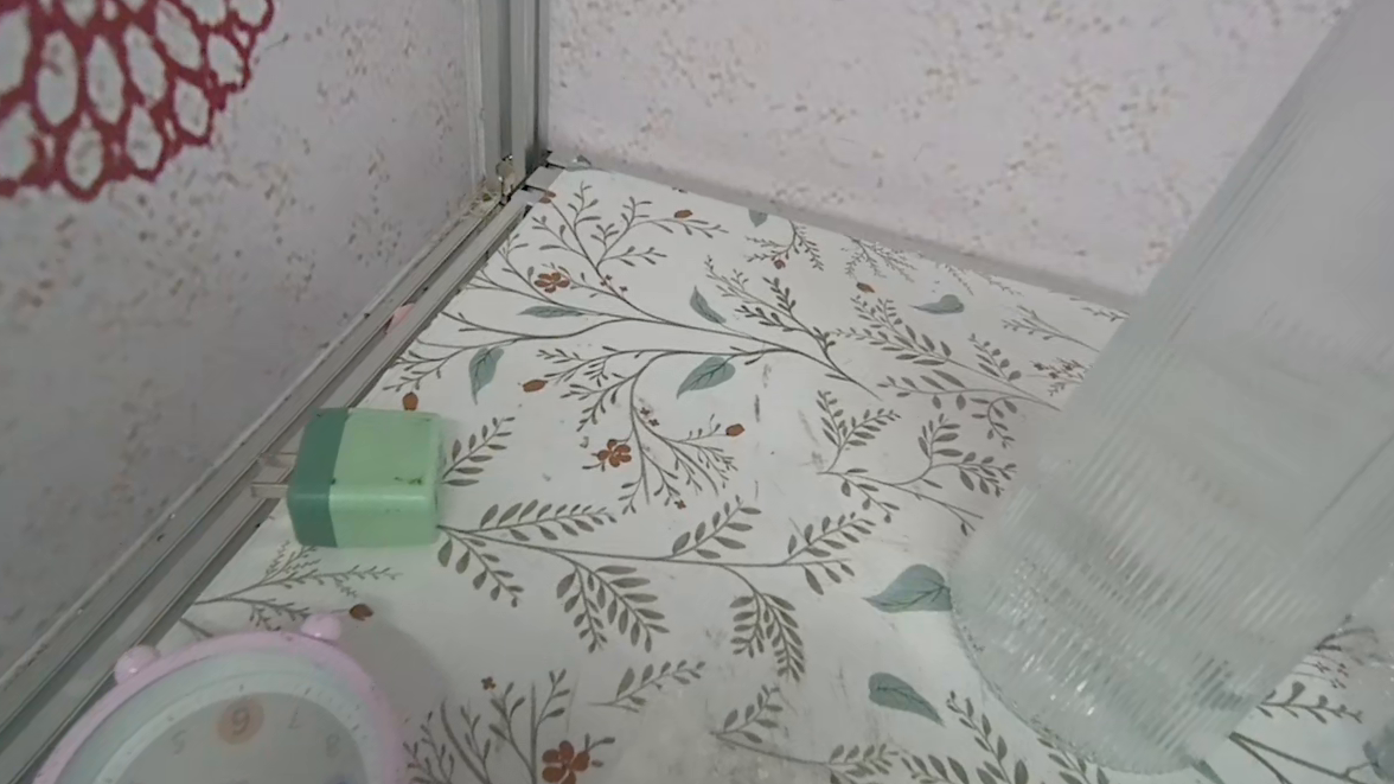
[request] If pixels are streamed from the bottom row upward, does the green block at (359, 497) arrive before the pink alarm clock?
[reply] no
[request] If the hand sits mid-frame, which side of it, left or right, has more room to spare because of the pink alarm clock?
[reply] right
